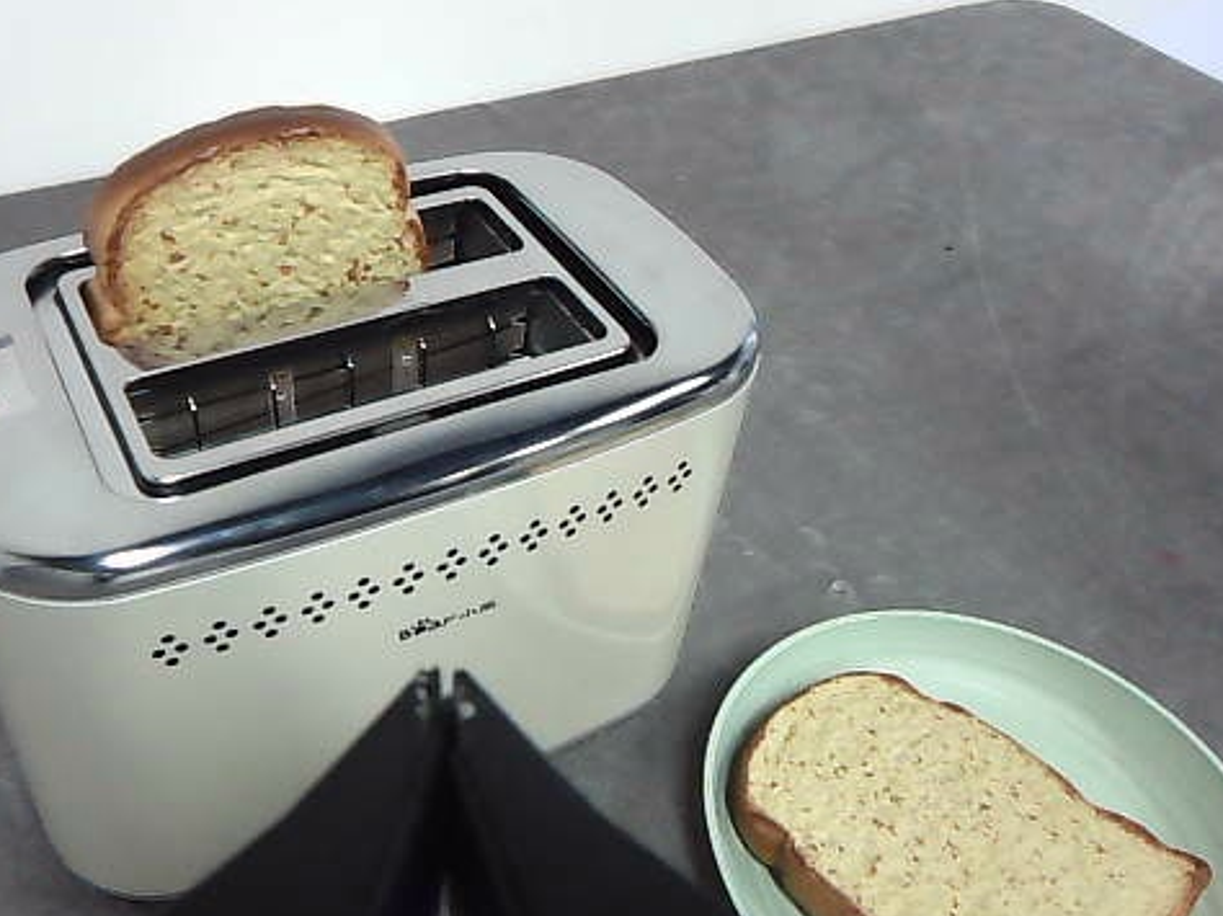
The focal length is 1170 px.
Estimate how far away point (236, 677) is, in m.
0.326
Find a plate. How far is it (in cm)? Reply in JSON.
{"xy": [1056, 667], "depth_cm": 46.3}
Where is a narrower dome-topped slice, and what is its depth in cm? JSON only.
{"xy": [256, 238], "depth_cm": 35.5}
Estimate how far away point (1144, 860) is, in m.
0.399
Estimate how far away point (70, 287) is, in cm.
36.5
